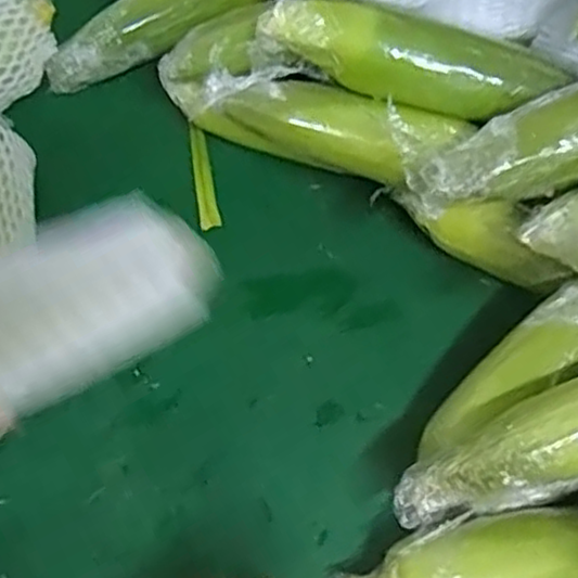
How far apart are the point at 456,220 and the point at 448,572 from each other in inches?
9.59

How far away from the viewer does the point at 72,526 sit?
525 mm

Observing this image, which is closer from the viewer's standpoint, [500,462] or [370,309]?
[500,462]

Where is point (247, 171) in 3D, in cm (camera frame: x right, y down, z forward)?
(-3.4, -9.6, 62.9)

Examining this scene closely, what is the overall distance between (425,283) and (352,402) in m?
0.112

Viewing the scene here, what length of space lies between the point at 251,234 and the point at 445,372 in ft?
0.600

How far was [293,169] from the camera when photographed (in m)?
0.627

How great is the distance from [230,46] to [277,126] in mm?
67

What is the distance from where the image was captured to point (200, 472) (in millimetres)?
547

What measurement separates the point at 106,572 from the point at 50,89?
0.393 meters

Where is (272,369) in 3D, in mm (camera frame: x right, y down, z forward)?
(-13, 60, 577)

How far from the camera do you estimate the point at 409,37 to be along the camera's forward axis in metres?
0.524

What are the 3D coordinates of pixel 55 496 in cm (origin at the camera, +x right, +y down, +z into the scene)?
(-16.4, 14.5, 53.2)

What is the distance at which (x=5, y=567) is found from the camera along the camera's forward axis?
20.07 inches

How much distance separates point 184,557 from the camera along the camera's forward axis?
1.719 ft

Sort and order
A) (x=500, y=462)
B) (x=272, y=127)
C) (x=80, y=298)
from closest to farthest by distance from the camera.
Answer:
(x=80, y=298)
(x=500, y=462)
(x=272, y=127)

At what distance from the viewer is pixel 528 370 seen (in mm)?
519

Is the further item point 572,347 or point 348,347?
point 348,347

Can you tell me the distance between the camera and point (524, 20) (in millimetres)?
543

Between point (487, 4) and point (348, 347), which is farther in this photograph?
point (348, 347)

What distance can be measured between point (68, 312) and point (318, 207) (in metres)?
0.313

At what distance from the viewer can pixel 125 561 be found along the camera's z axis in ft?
1.708

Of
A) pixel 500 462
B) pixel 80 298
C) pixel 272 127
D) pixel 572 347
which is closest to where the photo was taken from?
pixel 80 298
